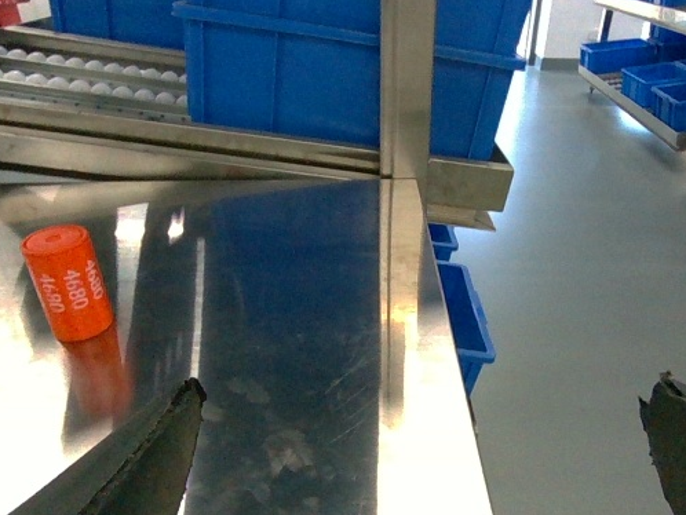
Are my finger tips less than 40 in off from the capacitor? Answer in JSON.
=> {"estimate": true}
